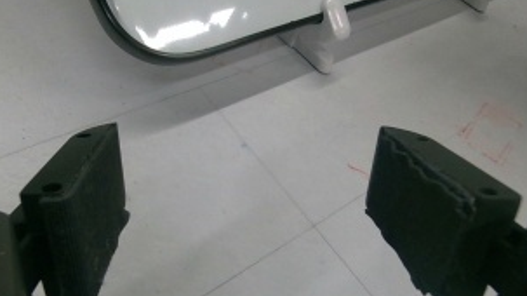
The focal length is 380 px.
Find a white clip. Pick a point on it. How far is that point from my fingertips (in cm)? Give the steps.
Where the fingertips would meet: pixel (241, 170), depth ≈ 10.8 cm
White clip: pixel (310, 39), depth ≈ 21.0 cm
Ahead = object depth - fingertip depth = 21.0 - 10.8 = 10.2 cm
Right of the fingertips ≈ 4.3 cm
Down from the fingertips ≈ -7.7 cm
Distance = sqrt(ahead^2 + right^2 + down^2) = sqrt(10.2^2 + 4.3^2 + (-7.7)^2) = 13.5 cm
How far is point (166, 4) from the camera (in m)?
0.155
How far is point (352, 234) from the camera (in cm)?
16.3
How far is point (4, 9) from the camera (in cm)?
20.5
